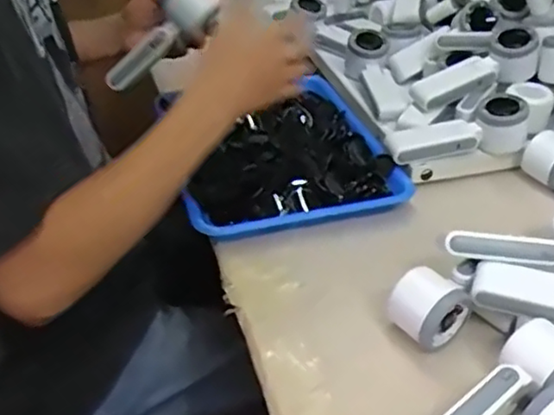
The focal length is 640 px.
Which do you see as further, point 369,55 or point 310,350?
point 369,55

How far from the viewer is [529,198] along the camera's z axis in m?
0.727

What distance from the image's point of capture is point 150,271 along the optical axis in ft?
2.473

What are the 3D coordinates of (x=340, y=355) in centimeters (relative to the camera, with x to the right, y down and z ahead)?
(5.7, 13.3, 57.7)

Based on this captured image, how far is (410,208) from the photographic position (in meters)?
0.713

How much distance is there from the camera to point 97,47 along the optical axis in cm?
84.6

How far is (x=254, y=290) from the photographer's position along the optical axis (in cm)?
62.7

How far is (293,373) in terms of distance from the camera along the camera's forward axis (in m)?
0.544

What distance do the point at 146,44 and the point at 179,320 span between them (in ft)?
1.115

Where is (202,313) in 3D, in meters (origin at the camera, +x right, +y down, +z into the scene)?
(-0.094, 0.134, 0.815)

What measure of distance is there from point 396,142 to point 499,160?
4.97 inches

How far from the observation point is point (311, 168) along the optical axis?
73.4cm

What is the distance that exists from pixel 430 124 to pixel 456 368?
1.101 feet

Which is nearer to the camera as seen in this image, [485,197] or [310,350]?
[310,350]

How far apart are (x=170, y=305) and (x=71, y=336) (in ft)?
0.403

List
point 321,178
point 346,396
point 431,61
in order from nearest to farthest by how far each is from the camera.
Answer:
point 346,396
point 321,178
point 431,61

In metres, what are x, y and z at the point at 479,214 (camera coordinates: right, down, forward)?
(0.225, 0.008, 0.709)

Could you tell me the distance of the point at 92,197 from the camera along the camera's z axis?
20.70 inches

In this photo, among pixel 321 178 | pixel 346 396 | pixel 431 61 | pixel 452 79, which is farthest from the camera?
pixel 431 61

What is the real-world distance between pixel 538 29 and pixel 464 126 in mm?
182

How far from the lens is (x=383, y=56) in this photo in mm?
907

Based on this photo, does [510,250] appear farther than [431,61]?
No

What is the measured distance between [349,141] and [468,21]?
11.61 inches
